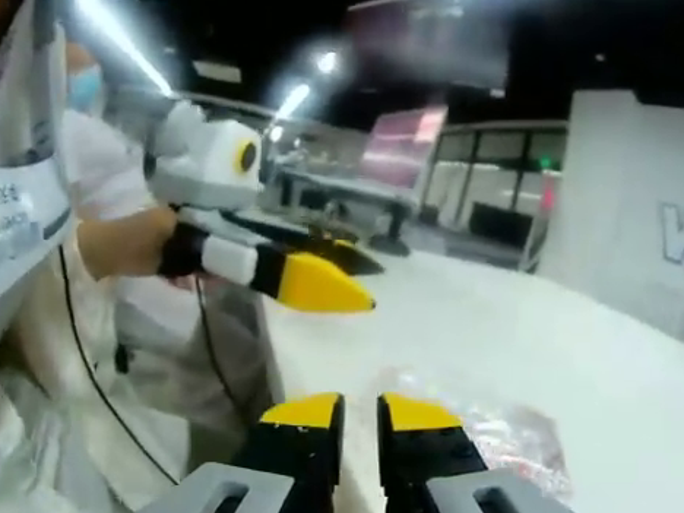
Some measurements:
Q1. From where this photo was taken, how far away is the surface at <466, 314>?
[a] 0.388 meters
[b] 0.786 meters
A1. a

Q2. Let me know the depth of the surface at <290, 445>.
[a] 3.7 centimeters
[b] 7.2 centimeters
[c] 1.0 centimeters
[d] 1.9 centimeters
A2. b

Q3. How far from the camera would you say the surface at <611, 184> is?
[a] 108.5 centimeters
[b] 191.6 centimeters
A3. b

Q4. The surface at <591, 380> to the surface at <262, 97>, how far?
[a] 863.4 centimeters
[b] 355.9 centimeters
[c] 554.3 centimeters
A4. c

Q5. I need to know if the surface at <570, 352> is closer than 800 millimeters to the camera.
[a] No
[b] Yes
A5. b

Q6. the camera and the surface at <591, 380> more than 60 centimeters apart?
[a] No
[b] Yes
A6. a

